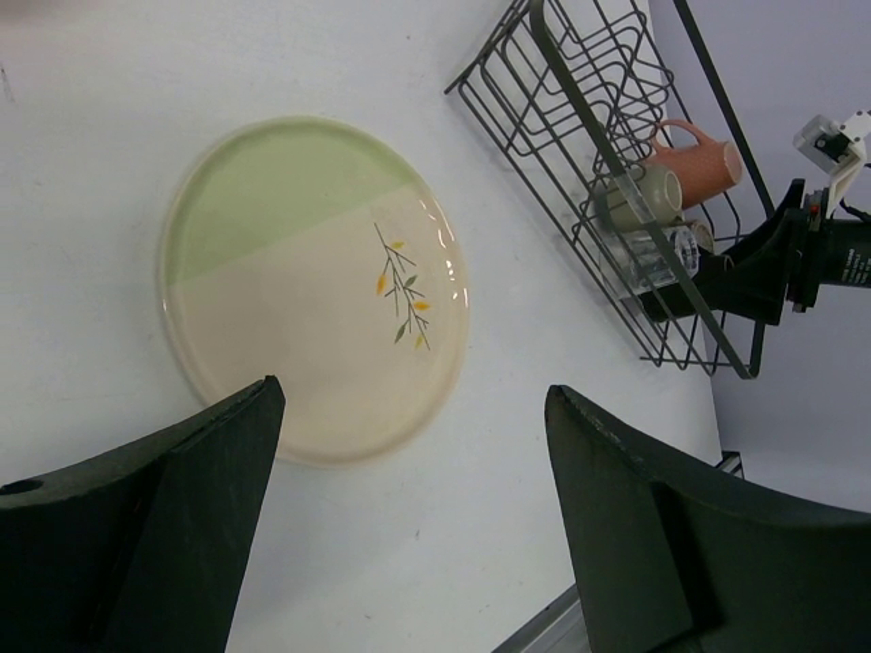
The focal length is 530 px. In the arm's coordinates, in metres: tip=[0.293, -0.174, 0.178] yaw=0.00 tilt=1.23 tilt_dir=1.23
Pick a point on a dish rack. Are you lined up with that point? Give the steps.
Dish rack: at (569, 87)
Going straight down, the gripper lands at: (199, 411)
Gap right in the picture ≈ 0.166 m
Gap up in the picture ≈ 0.208 m
Picture right, in the arm's axes = (cos(yaw), sin(yaw)) = (cos(0.00), sin(0.00)) = (1.000, 0.000)
Picture up, in the arm's axes = (-sin(yaw), cos(yaw)) = (0.000, 1.000)
Move = gap right · picture right + gap up · picture up = 0.166 · (1.000, 0.000) + 0.208 · (0.000, 1.000) = (0.166, 0.208) m
New position = tip + move = (0.293, -0.174) + (0.166, 0.208) = (0.459, 0.034) m
Distance to move = √(0.166² + 0.208²) = 0.266 m
Lined up (within 0.02 m)? 0.266 ≥ 0.02, so no
